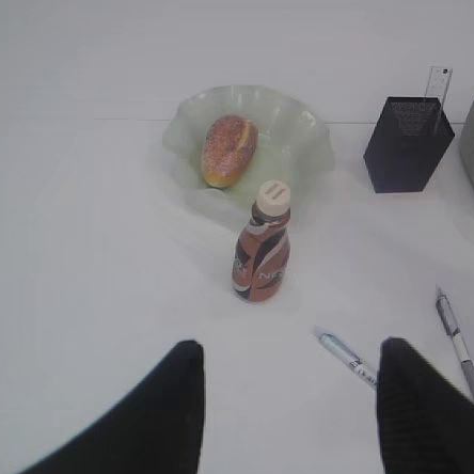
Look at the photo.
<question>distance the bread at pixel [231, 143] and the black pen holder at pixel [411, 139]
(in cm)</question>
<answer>22.1 centimeters</answer>
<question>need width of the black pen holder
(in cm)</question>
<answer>9.3 centimeters</answer>
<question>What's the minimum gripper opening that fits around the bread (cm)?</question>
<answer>6.1 centimeters</answer>
